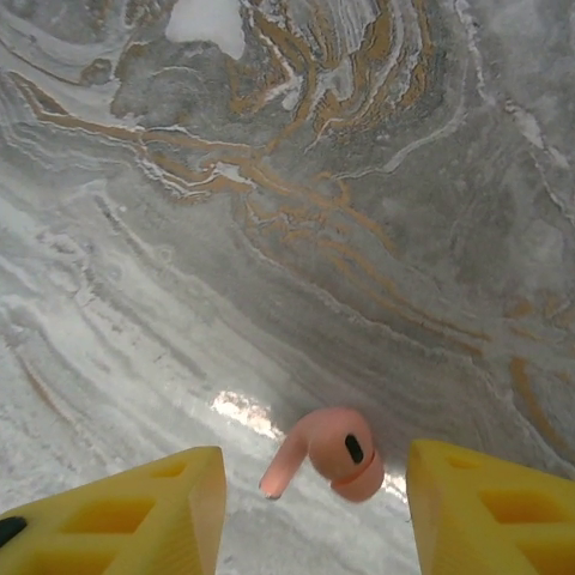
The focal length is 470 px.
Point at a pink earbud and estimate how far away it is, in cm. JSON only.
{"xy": [333, 453], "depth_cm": 9.8}
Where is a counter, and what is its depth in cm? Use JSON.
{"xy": [405, 180], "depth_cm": 10.2}
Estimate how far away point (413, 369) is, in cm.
10.6
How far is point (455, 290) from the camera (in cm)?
10.2
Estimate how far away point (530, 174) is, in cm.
9.5
